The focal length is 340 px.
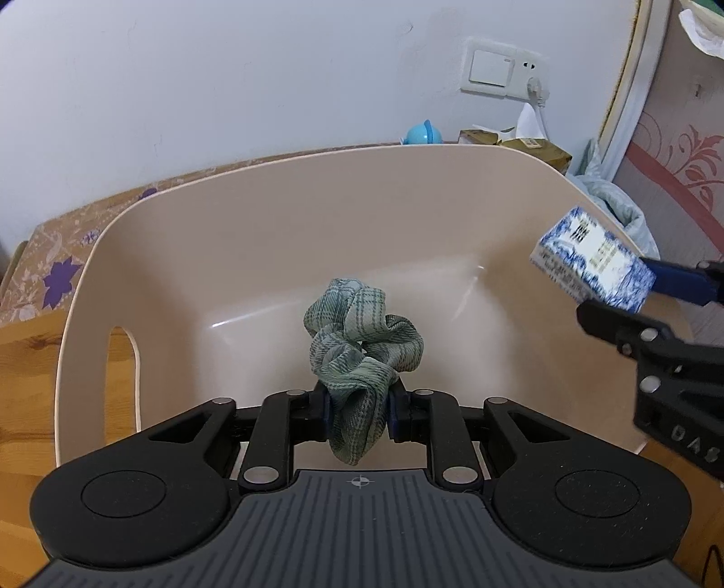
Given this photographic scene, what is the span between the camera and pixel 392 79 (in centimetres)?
37.8

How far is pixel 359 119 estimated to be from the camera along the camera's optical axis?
0.41 metres

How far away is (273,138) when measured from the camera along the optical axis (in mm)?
401

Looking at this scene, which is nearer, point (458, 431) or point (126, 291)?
point (458, 431)

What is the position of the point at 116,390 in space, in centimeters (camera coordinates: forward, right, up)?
(20.2, -18.8, -7.3)

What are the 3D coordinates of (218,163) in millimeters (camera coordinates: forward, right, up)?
(400, -191, 178)

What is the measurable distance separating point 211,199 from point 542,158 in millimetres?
355

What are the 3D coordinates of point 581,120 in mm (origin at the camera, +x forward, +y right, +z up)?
(494, 437, 349)

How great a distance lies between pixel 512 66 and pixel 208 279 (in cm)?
50.3

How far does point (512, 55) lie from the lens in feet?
1.21

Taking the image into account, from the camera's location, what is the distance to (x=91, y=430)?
0.309 ft

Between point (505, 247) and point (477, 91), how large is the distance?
30.7 centimetres

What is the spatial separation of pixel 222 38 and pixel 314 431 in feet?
1.32

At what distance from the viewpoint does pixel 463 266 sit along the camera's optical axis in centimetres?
28.5

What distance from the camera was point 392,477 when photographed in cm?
6.1

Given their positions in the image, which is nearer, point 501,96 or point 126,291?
point 126,291

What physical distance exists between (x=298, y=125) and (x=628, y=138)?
0.65 m

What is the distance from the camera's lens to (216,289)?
8.94 inches

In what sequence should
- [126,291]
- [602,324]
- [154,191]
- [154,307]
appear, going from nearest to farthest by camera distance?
[602,324], [126,291], [154,307], [154,191]

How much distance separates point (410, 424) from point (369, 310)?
0.190ft

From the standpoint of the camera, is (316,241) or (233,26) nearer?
(316,241)

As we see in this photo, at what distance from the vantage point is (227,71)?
308 millimetres

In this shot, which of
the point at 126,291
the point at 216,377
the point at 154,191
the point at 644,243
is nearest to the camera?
the point at 126,291
